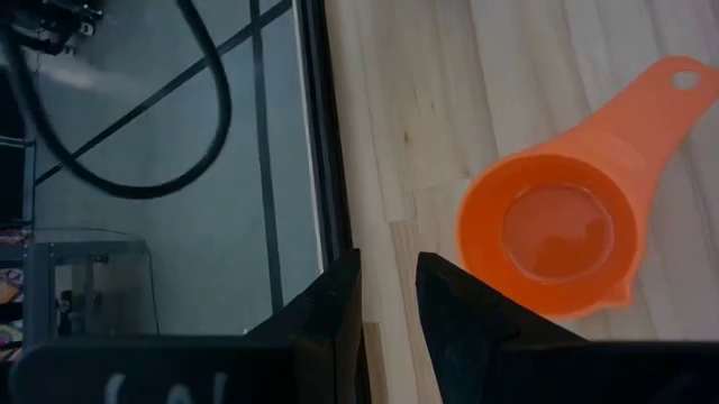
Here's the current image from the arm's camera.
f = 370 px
pixel [102, 128] depth value (mm) = 2886
sensor-to-pixel [157, 368] distance (mm) = 34
camera range to the orange cup at pixel [562, 229] (mm) = 219
pixel [578, 63]/pixel [685, 100] closer to camera = pixel [685, 100]
